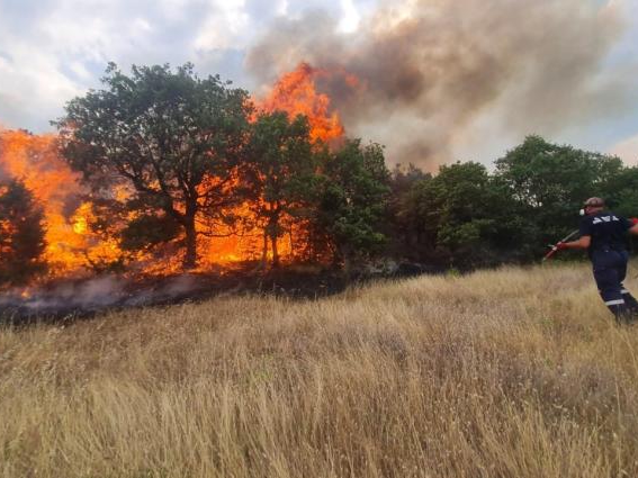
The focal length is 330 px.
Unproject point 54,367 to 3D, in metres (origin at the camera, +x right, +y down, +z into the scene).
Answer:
(-3.61, 1.75, 4.44)

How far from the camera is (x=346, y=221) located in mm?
19165

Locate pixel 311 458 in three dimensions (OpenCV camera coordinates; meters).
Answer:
(-0.05, 1.40, 2.11)

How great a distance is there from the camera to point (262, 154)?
17.2 m

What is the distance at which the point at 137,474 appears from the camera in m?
2.12

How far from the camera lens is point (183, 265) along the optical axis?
699 inches

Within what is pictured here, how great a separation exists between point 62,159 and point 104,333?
12.5 m

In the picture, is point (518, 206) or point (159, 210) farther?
point (518, 206)

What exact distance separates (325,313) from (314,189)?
10.8 meters

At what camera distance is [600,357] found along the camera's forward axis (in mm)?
3840

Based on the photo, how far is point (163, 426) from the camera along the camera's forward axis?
262cm

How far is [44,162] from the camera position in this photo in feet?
61.6

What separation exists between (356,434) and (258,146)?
16.1m

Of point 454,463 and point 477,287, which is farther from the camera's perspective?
point 477,287

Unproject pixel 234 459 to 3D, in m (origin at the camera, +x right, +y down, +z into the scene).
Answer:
(-0.58, 1.51, 2.25)

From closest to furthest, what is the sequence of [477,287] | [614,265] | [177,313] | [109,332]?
[614,265] → [109,332] → [177,313] → [477,287]

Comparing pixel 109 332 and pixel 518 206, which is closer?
pixel 109 332

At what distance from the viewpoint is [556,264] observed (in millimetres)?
17390

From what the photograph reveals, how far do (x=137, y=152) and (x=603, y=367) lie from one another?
17.8 meters

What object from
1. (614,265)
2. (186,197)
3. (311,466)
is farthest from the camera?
(186,197)

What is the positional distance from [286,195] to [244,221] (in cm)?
306

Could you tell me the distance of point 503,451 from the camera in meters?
2.08

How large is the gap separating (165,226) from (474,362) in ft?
54.2
